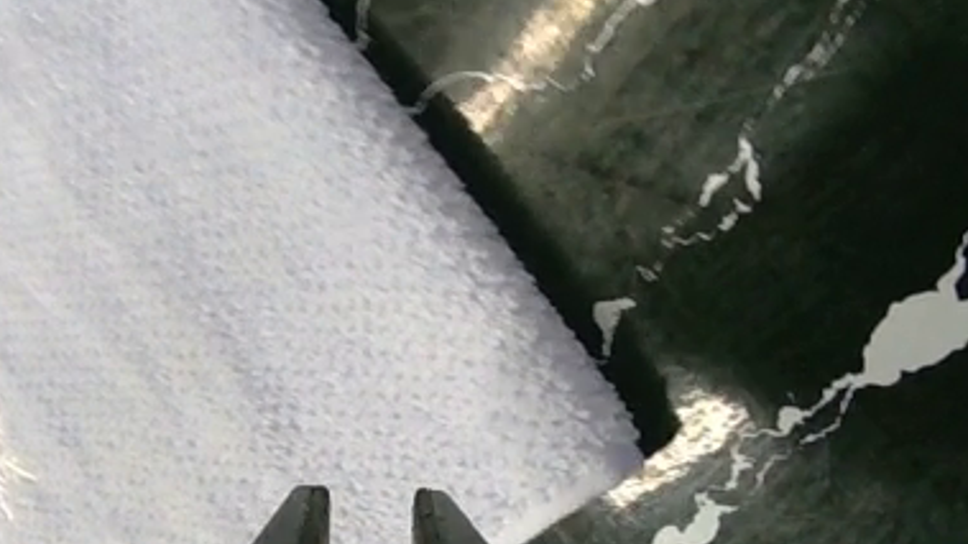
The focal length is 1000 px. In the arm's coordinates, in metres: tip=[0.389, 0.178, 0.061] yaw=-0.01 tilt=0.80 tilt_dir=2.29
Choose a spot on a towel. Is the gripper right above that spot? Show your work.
Towel: at (111, 264)
Spot straight below the gripper: (538, 405)
Error right in the image ≈ -0.118 m
Error up in the image ≈ 0.016 m
Image right, in the arm's axes = (cos(yaw), sin(yaw)) = (cos(-0.01), sin(-0.01)) = (1.000, -0.010)
Image up, in the arm's axes = (-sin(yaw), cos(yaw)) = (0.010, 1.000)
Move = error right · image right + error up · image up = -0.118 · (1.000, -0.010) + 0.016 · (0.010, 1.000) = (-0.118, 0.017) m
New position = tip + move = (0.389, 0.178) + (-0.118, 0.017) = (0.271, 0.195) m
Length of the move = √((-0.118)² + 0.017²) = 0.119 m
Lined up (within 0.02 m)? 0.119 ≥ 0.02, so no
